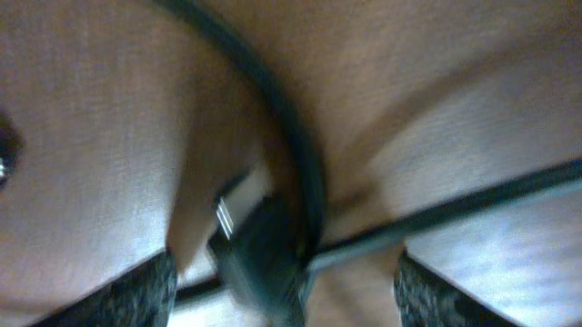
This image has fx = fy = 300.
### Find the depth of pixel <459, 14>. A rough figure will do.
Roughly 7 centimetres.

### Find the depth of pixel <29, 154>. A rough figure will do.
Roughly 9 centimetres.

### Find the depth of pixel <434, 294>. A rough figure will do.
Roughly 7 centimetres.

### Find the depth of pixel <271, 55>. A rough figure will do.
Roughly 7 centimetres.

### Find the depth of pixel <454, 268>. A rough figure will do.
Roughly 10 centimetres.

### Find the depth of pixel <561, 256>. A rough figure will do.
Roughly 10 centimetres.

